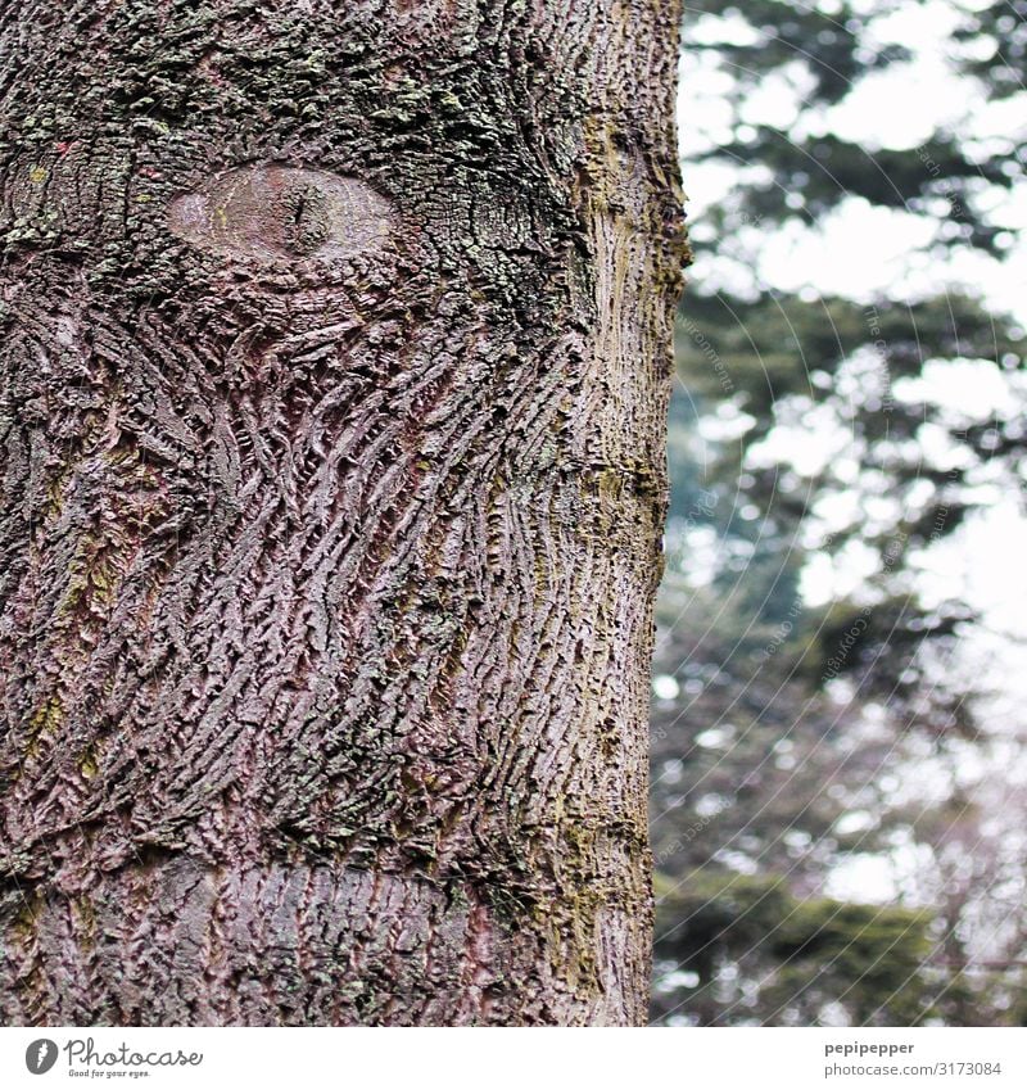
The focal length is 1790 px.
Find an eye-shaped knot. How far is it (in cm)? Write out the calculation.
Location: (281, 215)
Opposite edges: (168, 212), (389, 217)
Size in pixels = √((389 − 168)² + (217 − 212)²) = 221 px
Actual size ≈ 12.0 cm
Depth = focal length × actual size ÷ size in pixels = 1790 × 12.0 ÷ 221 = 97.2 cm
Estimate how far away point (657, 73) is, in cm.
111.5
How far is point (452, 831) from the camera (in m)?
0.904
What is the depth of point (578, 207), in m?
1.035
